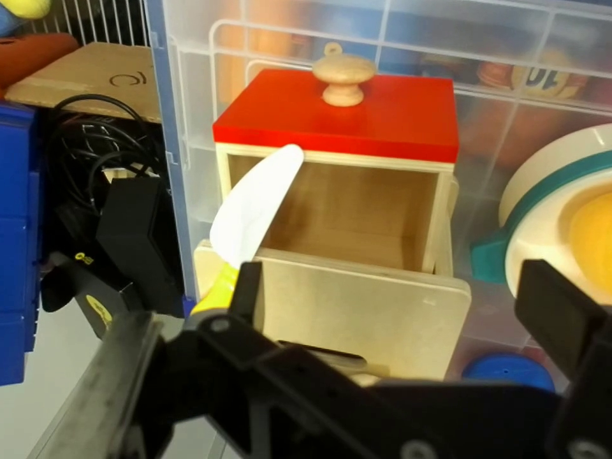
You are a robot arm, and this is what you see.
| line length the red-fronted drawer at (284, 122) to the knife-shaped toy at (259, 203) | 4.2 cm |
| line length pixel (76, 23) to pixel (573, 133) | 70.5 cm |
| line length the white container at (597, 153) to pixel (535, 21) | 7.9 cm |
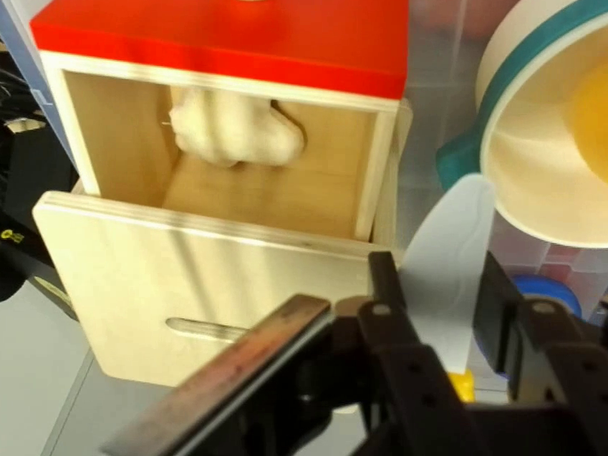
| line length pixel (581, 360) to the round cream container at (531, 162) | 19.7 cm |
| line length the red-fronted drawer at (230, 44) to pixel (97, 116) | 7.9 cm |
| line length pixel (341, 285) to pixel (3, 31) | 22.5 cm |
